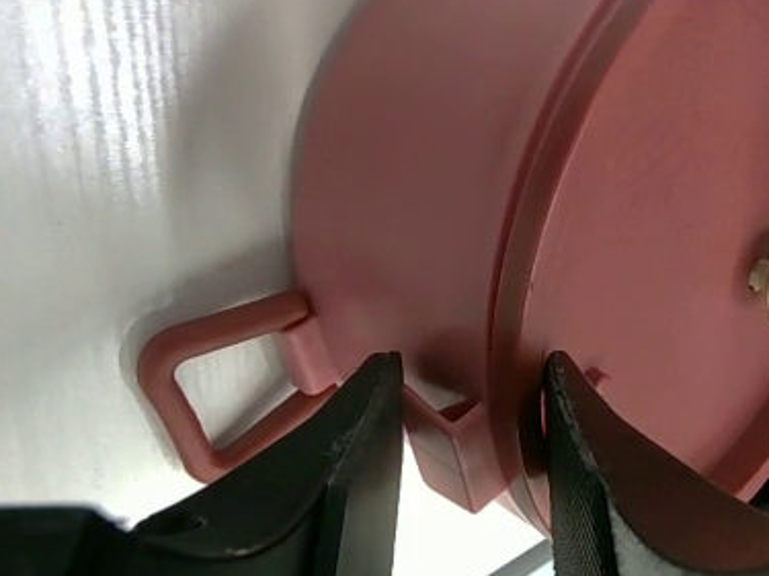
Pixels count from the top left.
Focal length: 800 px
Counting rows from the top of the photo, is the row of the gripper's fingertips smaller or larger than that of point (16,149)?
Larger
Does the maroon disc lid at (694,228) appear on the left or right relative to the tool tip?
Right
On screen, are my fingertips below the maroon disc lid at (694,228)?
Yes
